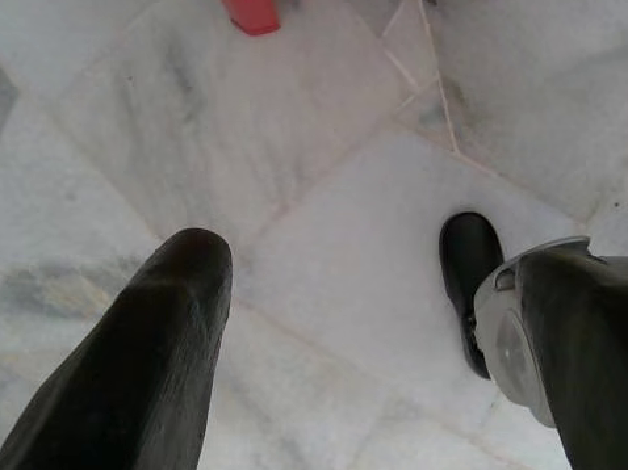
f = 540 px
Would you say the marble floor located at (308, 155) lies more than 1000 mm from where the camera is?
No.
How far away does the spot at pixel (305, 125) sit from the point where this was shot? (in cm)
That's 63.0 cm.
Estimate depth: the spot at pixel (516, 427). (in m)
The spot at pixel (516, 427) sits about 0.616 m away.
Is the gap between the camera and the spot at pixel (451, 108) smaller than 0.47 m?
No.
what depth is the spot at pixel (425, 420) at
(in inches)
25.0 in from the camera.
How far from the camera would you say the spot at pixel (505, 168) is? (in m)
Estimated at 0.598 m.
